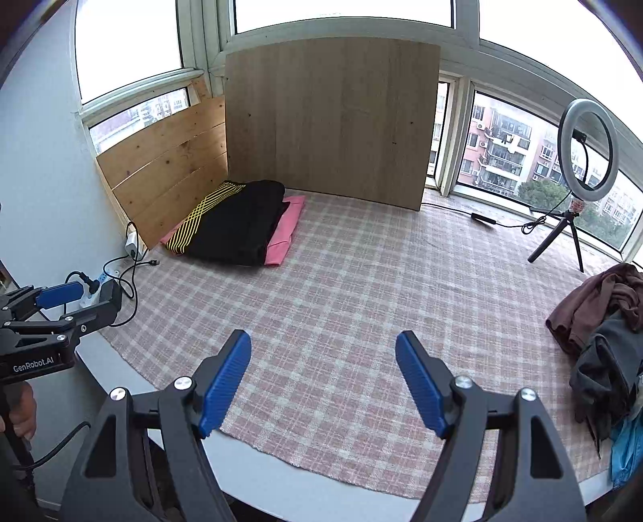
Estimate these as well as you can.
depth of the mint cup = Mint cup not visible
the spot at 469,125 range from camera = 464 mm
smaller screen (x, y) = No smaller screen in this image
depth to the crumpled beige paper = Not visible
